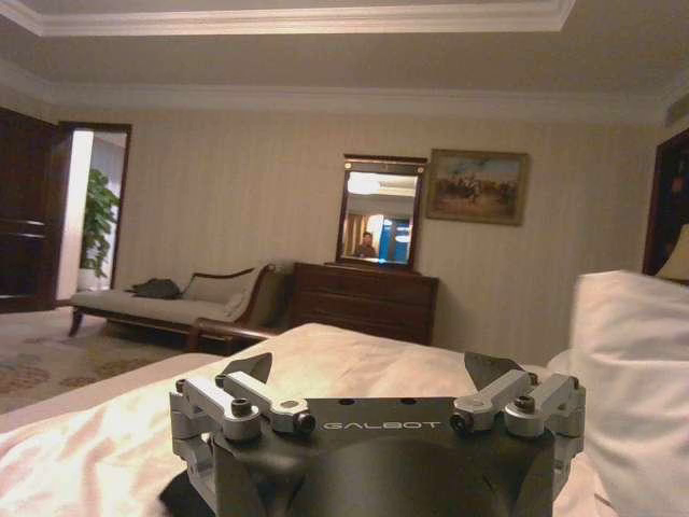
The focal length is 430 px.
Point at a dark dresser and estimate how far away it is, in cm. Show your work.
Pixel: (379, 302)
Opposite edges: (294, 291), (434, 310)
Apparent span = sqrt((434 - 294)^2 + (310 - 291)^2) = 141 px
Physical span: about 109.7 cm
Depth = focal length * physical span / apparent span = 430 * 109.7 / 141 = 334.5 cm
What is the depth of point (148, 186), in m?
4.152
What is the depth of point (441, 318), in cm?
356.2
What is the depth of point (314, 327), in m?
1.836
